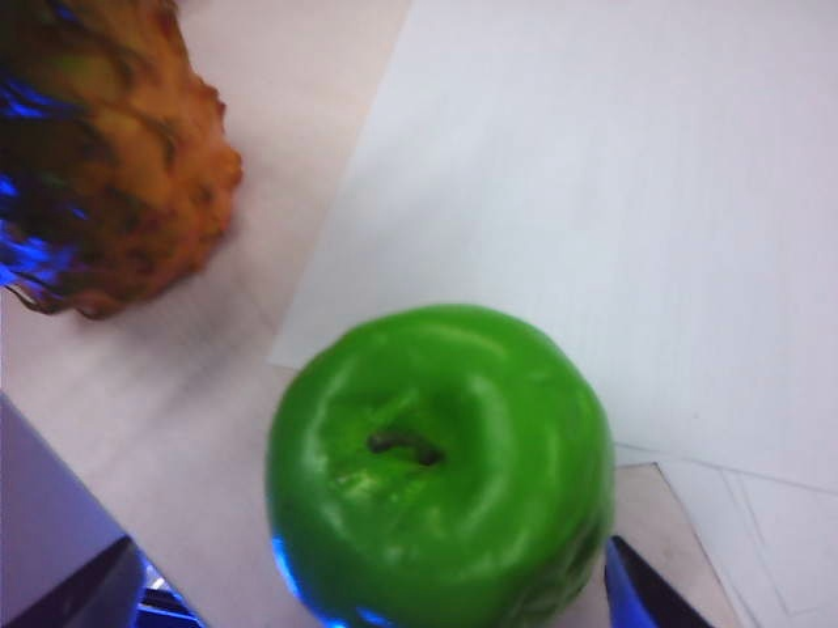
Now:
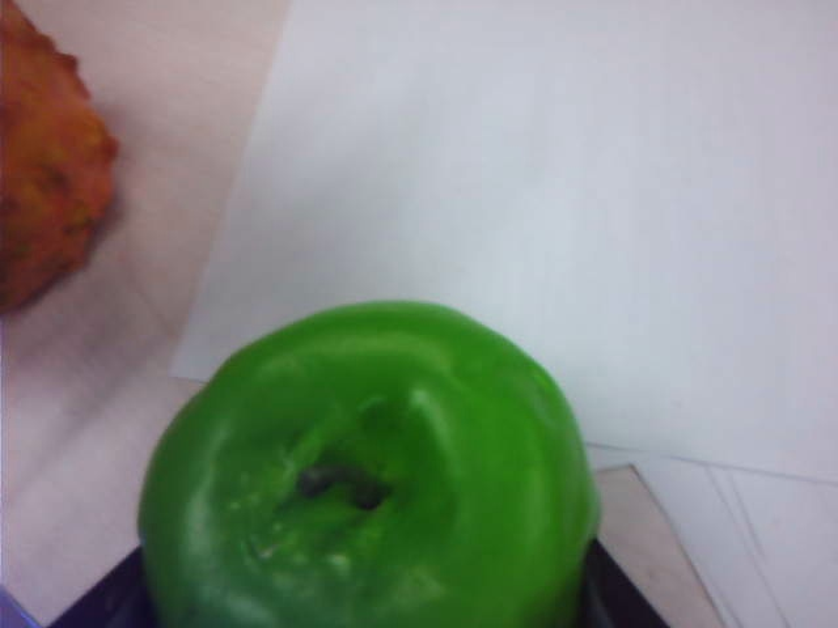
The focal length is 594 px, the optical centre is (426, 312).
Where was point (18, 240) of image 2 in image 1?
[170, 240]
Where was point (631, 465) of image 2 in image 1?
[655, 463]
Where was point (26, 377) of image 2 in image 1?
[150, 356]
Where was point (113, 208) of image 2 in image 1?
[228, 226]
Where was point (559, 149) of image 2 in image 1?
[603, 201]
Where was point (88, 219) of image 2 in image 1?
[216, 231]
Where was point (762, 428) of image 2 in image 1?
[769, 441]
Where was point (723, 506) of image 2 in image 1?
[733, 504]
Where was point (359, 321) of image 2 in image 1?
[452, 308]
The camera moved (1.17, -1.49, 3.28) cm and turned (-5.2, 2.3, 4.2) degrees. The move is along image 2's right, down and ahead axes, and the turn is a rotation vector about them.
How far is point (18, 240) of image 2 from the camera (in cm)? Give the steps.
In image 1: (170, 240)
Lens distortion: small
With the camera's turn undone = (170, 240) rotated by (5.2, -2.3, -4.2) degrees = (131, 203)
Parallax in x = 131 - 18 = 113 px
Pixels from centre = 131 - 426 = -295 px
Depth = (focal length * move right - pixels from centre * move ahead) / parallax = (594 * 1.17 - (-295) * 3.28) / 113 = (694.98 - (-967.6)) / 113 = 1662.58 / 113 = 14.7 cm
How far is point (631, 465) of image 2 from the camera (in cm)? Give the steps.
In image 1: (655, 463)
Lens distortion: small
With the camera's turn undone = (655, 463) rotated by (5.2, -2.3, -4.2) degrees = (632, 389)
Parallax in y = 389 - 465 = -76 px
Pixels from centre = 389 - 312 = 77 px
Depth = (focal length * move down - pixels from centre * move ahead) / parallax = (594 * (-1.49) - 77 * 3.28) / (-76) = (-885.06 - 252.56) / (-76) = -1137.62 / (-76) = 15.0 cm
